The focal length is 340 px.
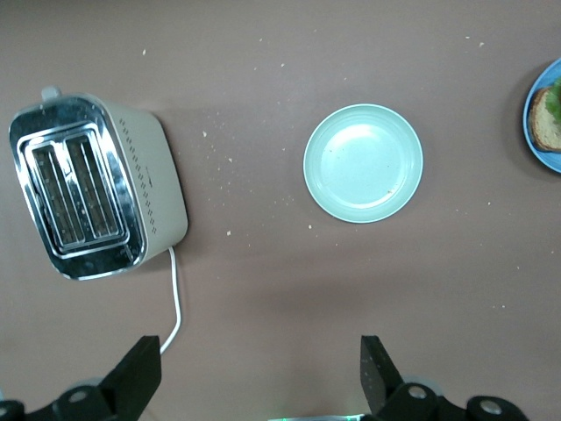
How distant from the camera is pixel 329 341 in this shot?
0.651 m

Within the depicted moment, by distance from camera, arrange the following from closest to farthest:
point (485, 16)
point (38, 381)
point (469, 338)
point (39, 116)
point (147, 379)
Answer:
point (147, 379) → point (39, 116) → point (485, 16) → point (469, 338) → point (38, 381)

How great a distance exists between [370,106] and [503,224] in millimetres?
310

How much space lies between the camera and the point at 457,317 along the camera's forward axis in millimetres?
619

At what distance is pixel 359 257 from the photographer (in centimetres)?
61.9

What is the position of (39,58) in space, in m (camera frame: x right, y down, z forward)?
(-0.446, -0.285, 0.615)

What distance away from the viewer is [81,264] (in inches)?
18.57

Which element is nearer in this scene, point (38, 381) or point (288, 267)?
point (288, 267)

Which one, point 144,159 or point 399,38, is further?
point 399,38

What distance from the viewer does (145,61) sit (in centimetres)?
59.9

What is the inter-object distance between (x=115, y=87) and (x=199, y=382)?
59.6cm

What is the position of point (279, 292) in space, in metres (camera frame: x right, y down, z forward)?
(-0.008, 0.148, 0.644)

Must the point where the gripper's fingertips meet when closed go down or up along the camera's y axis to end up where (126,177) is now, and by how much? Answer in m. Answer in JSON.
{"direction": "up", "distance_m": 0.111}

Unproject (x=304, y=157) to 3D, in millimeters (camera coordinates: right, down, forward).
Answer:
(36, -97, 579)

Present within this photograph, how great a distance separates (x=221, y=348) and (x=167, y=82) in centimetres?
51.5

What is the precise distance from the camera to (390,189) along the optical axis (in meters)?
0.588

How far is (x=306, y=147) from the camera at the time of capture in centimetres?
59.8

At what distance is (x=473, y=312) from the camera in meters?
0.615

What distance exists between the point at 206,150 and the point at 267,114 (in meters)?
0.128

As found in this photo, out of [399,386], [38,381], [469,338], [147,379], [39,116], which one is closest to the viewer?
[399,386]

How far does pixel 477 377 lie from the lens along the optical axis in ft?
2.079

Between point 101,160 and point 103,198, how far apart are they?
53 mm

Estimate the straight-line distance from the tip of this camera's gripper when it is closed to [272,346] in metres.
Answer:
0.537

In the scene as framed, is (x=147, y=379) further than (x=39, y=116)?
No

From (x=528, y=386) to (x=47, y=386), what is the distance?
3.181ft

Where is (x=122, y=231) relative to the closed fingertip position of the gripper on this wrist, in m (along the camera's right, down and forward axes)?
(-0.209, -0.038, 0.296)

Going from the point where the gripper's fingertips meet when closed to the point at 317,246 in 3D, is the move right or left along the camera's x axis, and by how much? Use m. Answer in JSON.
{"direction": "right", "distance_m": 0.073}
